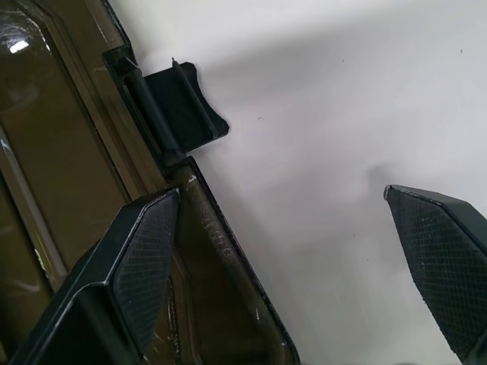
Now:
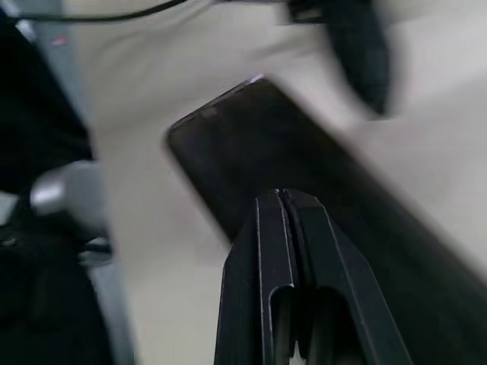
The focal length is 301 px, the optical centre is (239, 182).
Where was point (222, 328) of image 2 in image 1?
on the gripper
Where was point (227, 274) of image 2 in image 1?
on the gripper
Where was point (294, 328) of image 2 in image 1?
on the gripper
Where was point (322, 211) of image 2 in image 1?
on the gripper
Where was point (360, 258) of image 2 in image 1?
on the gripper
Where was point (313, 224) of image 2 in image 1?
on the gripper
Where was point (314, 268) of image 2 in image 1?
on the gripper
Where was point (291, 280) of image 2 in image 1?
on the gripper
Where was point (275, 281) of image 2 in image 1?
on the gripper
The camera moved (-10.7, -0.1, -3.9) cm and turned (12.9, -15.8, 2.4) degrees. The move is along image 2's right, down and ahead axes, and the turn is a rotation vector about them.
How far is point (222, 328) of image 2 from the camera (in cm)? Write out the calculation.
Same point in image 1: it moves with the camera, so can't triangulate
Depth by eye ≈ 5.5 cm
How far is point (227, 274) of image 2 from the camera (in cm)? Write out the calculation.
Same point in image 1: it moves with the camera, so can't triangulate
Depth by eye ≈ 6.5 cm
